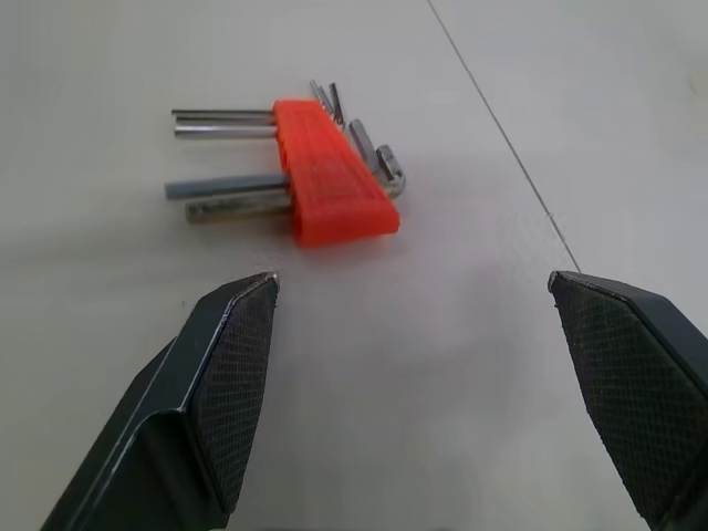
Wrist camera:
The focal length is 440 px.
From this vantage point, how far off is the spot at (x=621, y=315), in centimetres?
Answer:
The camera is 7.3cm from the spot at (x=621, y=315).
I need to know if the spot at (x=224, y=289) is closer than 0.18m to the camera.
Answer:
yes
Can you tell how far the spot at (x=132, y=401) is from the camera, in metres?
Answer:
The spot at (x=132, y=401) sits about 0.059m away.
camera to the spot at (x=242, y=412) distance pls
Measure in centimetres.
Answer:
The spot at (x=242, y=412) sits about 7.4cm away.
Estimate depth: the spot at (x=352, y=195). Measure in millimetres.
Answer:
Somewhere near 118mm.
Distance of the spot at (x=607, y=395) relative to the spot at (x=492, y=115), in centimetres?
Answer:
Around 12.9cm, point to point.
